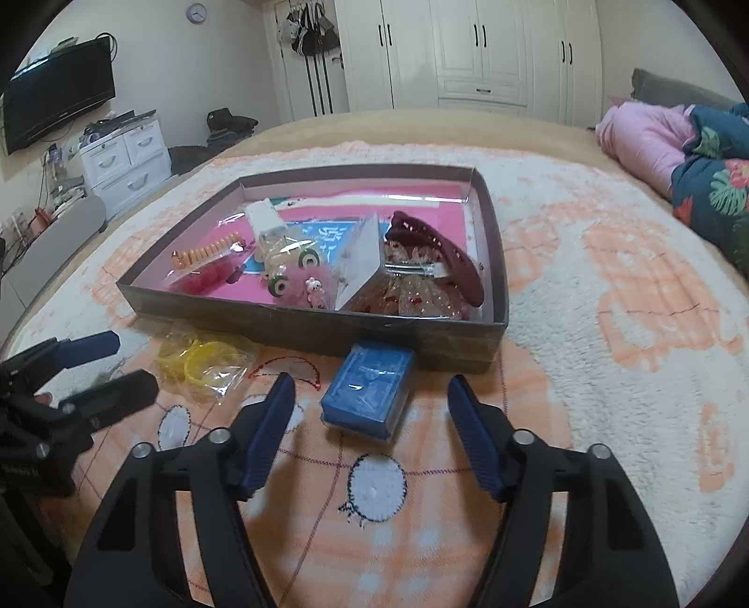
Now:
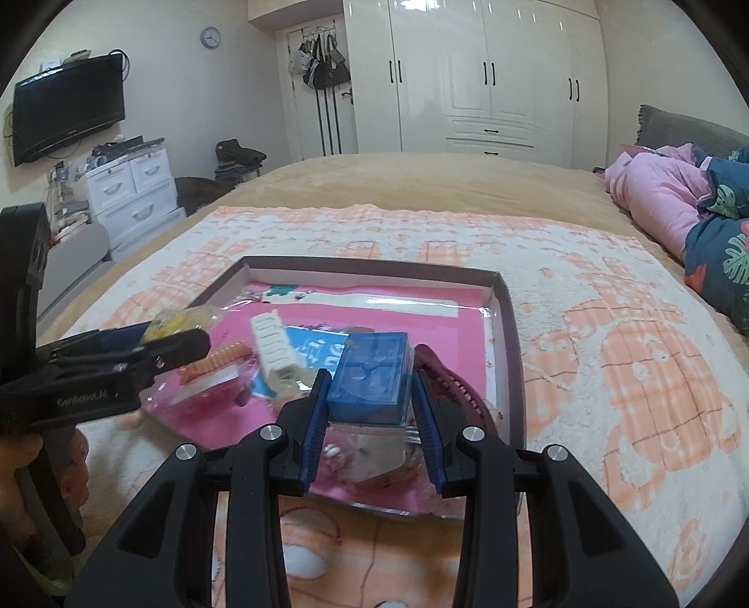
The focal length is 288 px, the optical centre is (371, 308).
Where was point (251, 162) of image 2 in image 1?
[243, 129]
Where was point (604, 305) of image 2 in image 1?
[584, 207]
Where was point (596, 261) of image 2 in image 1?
[578, 182]
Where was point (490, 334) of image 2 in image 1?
[470, 218]
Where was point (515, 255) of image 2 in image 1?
[495, 169]
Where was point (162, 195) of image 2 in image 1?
[156, 164]
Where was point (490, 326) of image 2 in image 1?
[470, 212]
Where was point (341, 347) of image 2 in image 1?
[328, 230]
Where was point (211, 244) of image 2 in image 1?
[208, 185]
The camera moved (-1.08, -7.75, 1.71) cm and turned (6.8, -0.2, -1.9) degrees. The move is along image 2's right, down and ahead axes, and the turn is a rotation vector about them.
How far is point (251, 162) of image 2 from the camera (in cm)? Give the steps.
Same point in image 1: (243, 129)
Lens distortion: too large to triangulate
Depth ≈ 196.4 cm
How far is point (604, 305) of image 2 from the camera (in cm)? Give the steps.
Same point in image 1: (584, 207)
Lens distortion: too large to triangulate
Depth ≈ 25.5 cm
